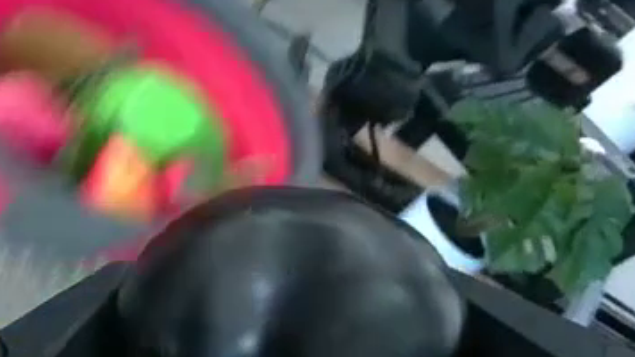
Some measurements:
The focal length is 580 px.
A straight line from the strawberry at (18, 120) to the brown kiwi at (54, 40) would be 9 centimeters long.
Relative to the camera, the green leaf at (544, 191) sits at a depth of 53 centimeters.
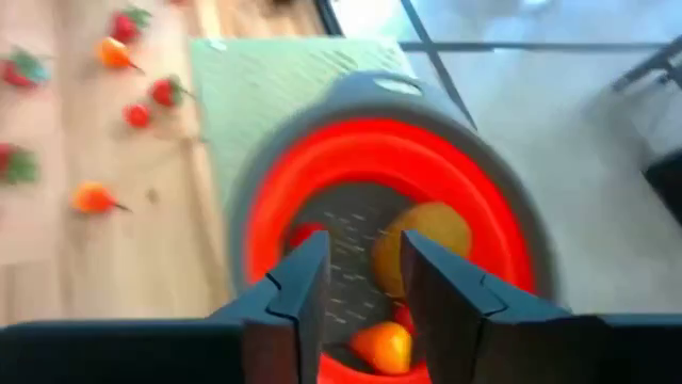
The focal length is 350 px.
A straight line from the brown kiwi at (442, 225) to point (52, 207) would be 37 centimeters long.
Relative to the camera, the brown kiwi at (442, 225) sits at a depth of 24 centimeters.
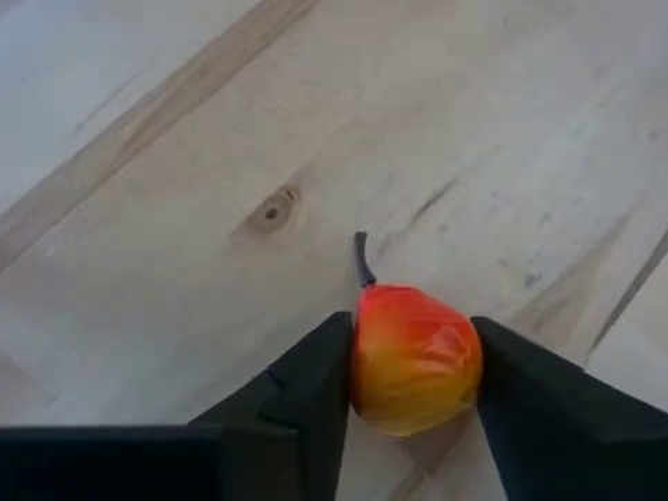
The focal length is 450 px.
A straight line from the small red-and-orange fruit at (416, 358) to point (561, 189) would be 7 centimeters long.
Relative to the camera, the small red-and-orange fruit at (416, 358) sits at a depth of 8 centimeters.
